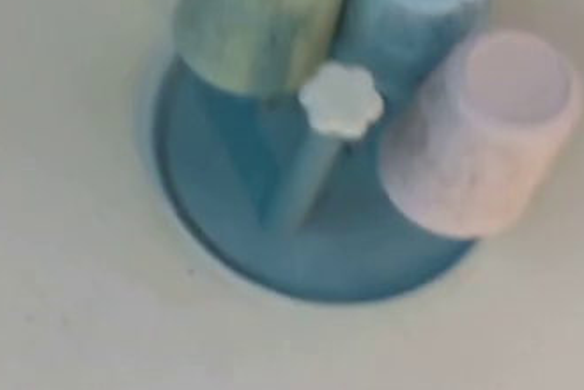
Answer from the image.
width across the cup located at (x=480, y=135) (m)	0.065
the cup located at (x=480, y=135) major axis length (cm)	10.1
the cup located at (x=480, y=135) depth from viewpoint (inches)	17.0
